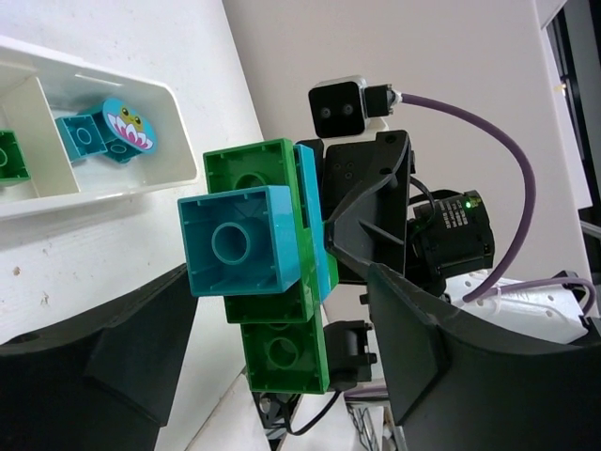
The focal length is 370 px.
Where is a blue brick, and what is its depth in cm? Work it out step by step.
Pixel: (238, 232)
Edges: (186, 250), (295, 236)
Size in pixels = √((295 - 186)² + (250 - 236)²) = 110 px
Actual size ≈ 3.4 cm
Depth = focal length · actual size / size in pixels = 370 · 3.4 / 110 = 11.4 cm
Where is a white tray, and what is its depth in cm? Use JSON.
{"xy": [47, 85], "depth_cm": 25.7}
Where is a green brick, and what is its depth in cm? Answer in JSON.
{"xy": [286, 362], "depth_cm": 13.8}
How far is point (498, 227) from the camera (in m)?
0.717
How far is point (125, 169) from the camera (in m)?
0.352
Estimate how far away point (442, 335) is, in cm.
7.8
